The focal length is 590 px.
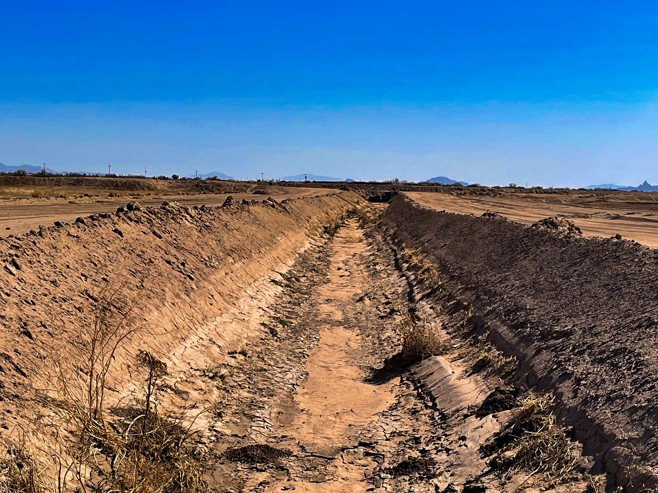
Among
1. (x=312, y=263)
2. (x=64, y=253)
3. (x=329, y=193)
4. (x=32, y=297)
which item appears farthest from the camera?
(x=329, y=193)

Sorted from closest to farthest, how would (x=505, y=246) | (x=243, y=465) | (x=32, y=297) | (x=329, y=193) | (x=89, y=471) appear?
(x=89, y=471) < (x=243, y=465) < (x=32, y=297) < (x=505, y=246) < (x=329, y=193)

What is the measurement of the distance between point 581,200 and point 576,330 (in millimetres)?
61344

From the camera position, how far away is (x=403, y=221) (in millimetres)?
39659

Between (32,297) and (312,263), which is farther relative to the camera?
(312,263)

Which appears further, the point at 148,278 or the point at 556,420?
the point at 148,278

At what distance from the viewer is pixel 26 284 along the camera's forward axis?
9.91 m

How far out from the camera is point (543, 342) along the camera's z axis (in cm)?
1044

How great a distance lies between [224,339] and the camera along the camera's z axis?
12.8 metres

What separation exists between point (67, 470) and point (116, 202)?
4221cm

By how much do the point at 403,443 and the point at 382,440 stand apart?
0.31 m

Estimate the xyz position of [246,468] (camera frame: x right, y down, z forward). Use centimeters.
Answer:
(-109, 293, 775)

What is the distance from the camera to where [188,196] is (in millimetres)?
58134

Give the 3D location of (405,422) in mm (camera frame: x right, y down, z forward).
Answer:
(1232, 2849, 9531)

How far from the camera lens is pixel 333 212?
53.2 m

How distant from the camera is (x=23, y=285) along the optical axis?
9839mm

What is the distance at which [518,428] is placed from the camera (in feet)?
25.9

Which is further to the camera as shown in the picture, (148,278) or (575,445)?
(148,278)

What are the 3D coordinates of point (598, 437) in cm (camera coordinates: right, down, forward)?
(316, 224, 698)

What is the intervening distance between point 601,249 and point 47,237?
12.5 meters

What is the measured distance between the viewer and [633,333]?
914 cm

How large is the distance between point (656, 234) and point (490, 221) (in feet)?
23.4

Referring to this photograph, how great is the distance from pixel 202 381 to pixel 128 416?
96.3 inches
